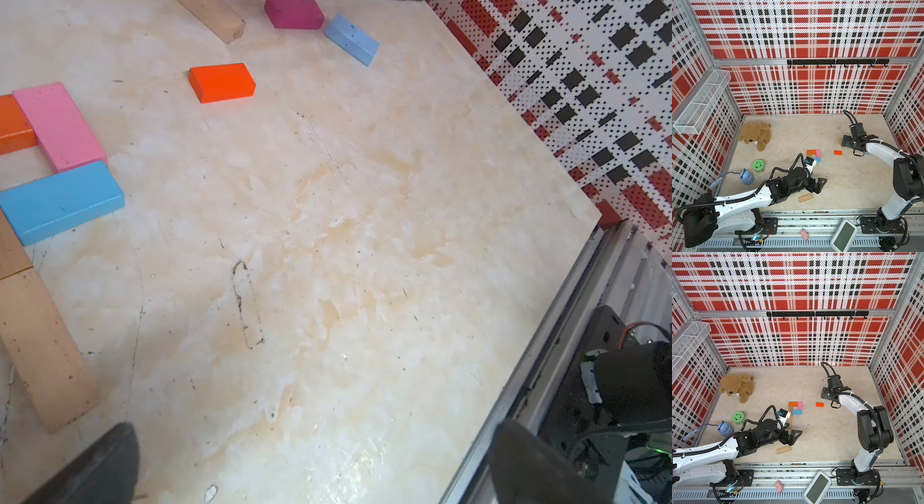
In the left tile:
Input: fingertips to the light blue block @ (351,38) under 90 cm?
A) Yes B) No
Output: A
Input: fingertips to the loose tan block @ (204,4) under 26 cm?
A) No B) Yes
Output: A
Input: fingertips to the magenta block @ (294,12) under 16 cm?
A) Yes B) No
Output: B
